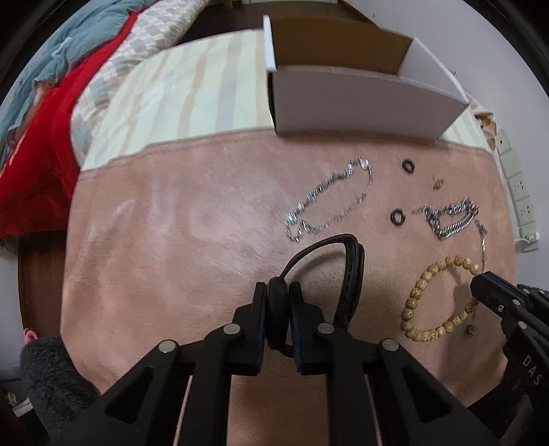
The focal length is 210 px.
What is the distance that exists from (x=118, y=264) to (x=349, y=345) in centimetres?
19.0

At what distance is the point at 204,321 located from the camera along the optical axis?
0.14 m

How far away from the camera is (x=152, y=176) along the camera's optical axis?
0.546 ft

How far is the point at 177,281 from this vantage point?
14.7 centimetres

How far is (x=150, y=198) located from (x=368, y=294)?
19.6 cm

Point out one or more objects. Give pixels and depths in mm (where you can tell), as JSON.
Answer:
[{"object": "thin silver chain bracelet", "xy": [329, 202]}, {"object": "pink cloth", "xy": [172, 240], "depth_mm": 154}, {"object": "black strap band", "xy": [354, 274]}]

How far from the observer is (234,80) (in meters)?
0.19

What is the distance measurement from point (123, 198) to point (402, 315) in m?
0.27

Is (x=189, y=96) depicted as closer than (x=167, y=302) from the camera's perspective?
No

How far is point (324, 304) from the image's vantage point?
14.0cm

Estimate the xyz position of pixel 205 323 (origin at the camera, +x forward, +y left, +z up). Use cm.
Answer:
(14.0, 5.3, -6.7)

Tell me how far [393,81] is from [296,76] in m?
0.07

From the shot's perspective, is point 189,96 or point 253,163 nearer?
point 253,163

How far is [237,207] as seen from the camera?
6.20 inches

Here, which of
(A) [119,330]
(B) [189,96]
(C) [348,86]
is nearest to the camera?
(C) [348,86]

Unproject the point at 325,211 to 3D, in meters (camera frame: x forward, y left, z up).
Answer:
(0.155, -0.037, 0.016)

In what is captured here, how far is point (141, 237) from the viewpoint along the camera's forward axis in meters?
0.15

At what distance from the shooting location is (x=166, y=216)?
0.16 meters
